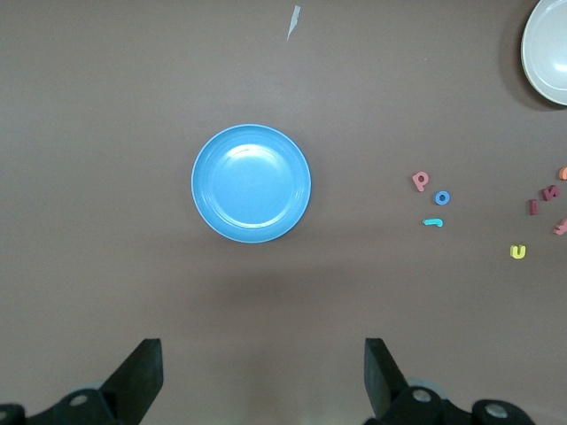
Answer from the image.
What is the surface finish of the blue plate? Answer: Smooth and glossy
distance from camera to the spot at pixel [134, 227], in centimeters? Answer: Looks like 60.0 centimetres.
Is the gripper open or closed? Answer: The gripper is open.
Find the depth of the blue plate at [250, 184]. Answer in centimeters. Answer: Maybe 58.9 centimetres.
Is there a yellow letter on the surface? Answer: Yes, there is a yellow letter on the surface.
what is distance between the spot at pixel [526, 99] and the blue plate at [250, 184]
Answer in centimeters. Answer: Straight line: 49.1 centimetres.
